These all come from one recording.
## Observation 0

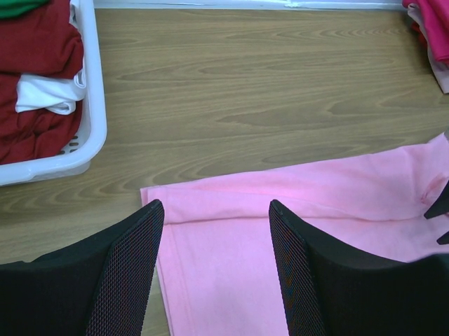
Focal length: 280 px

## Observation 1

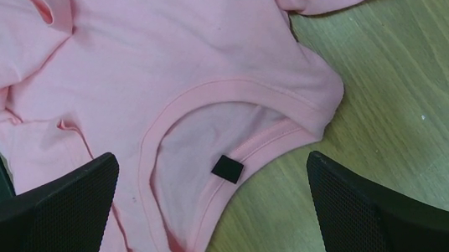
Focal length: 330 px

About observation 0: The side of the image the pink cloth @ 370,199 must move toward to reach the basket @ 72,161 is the left.
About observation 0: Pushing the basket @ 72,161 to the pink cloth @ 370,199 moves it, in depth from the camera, farther
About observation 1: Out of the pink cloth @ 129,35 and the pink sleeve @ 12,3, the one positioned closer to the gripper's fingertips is the pink cloth.
